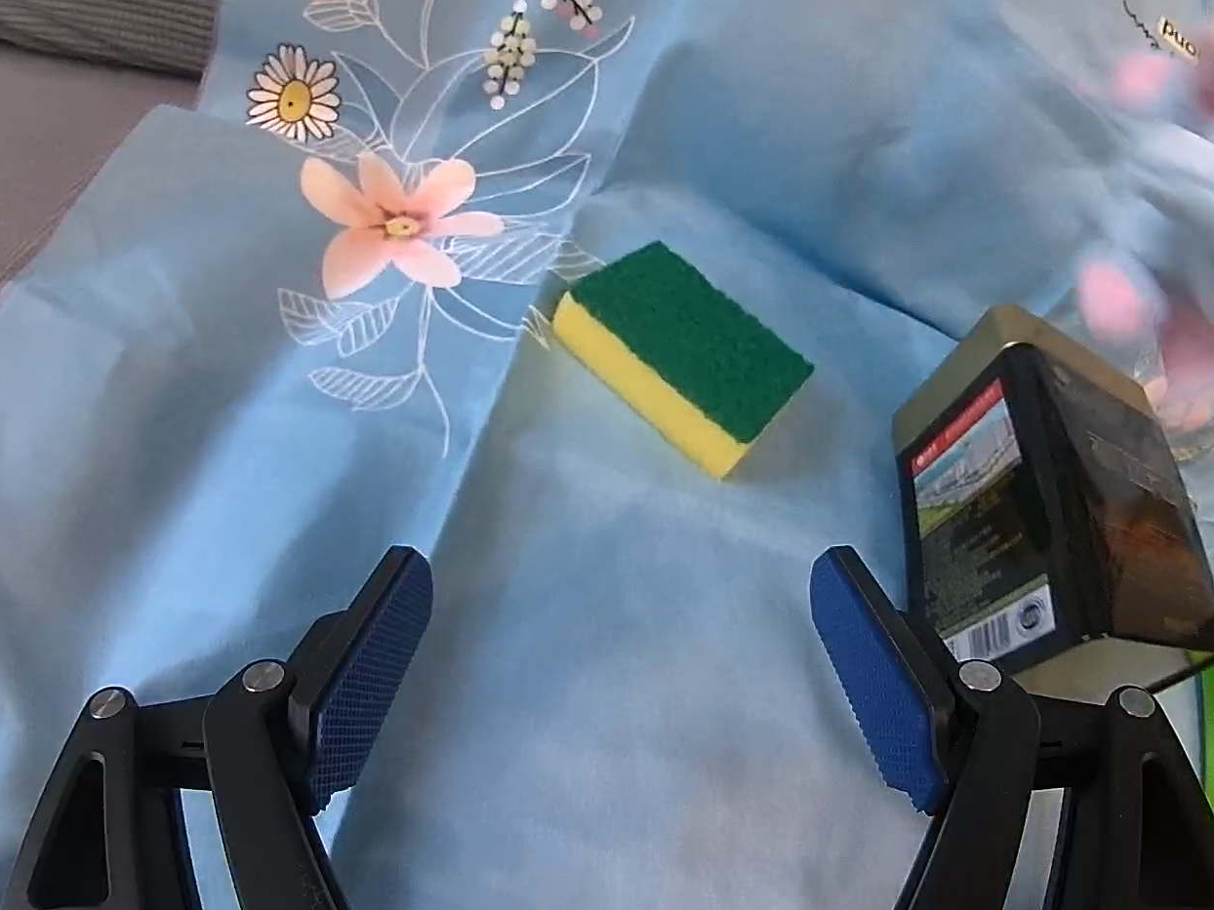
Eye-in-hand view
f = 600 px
For the log: distance between the green-and-yellow sponge at (686, 357) and the blue flowered sheet at (794, 10)? It's about 17.4 centimetres.
Need depth of the blue flowered sheet at (794, 10) from the camera. It's about 23.0 centimetres away.
how long the green-and-yellow sponge at (686, 357) in real life Around 8.8 centimetres, longest side.
Could you estimate how far the green-and-yellow sponge at (686, 357) is from the camera? 22.1 centimetres or so.
